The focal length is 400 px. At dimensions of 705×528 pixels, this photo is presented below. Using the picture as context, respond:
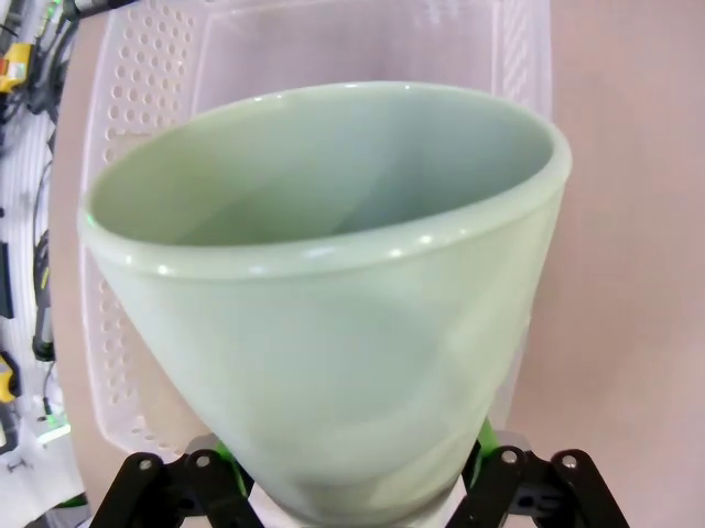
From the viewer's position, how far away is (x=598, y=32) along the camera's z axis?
0.511 ft

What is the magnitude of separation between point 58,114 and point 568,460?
425 millimetres

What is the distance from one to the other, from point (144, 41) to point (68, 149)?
0.159 m

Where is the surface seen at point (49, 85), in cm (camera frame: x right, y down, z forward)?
(-44.5, -28.3, 41.3)

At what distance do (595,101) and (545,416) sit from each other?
16.8 cm

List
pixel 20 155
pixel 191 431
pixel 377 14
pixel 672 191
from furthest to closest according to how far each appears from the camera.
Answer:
pixel 20 155 > pixel 191 431 > pixel 377 14 > pixel 672 191

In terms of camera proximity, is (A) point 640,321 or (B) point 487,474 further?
(A) point 640,321

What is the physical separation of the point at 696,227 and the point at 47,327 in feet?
2.343

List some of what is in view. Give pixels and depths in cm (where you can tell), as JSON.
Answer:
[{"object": "mint green cup", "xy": [332, 286]}, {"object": "basket", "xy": [116, 144], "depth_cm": 18.8}]

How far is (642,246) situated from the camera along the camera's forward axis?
6.57 inches

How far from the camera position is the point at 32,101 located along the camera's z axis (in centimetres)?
44.1

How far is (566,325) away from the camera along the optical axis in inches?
7.27

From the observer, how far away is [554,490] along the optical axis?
8.2 centimetres

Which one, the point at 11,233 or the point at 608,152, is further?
the point at 11,233

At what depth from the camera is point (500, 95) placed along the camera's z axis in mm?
178

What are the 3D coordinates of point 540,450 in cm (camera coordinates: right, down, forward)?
(10.6, 9.7, 19.7)

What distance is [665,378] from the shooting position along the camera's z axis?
0.170 metres

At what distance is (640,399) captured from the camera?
0.576ft
